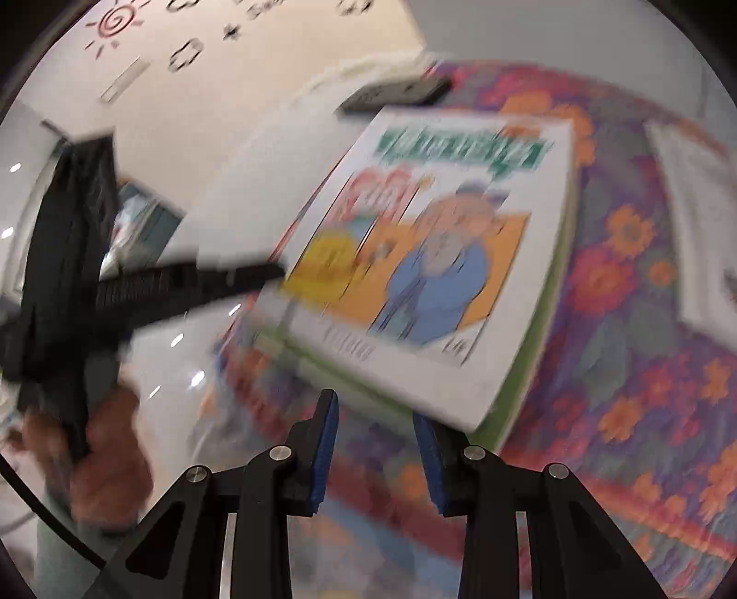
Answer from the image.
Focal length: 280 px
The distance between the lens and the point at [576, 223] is 137 mm.
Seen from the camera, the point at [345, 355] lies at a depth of 153 mm.
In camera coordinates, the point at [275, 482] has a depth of 65 mm.
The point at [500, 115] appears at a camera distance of 188 mm.
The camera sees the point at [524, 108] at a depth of 179 mm.
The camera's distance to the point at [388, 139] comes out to 197 mm.
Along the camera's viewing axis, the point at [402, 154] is 185 mm out.
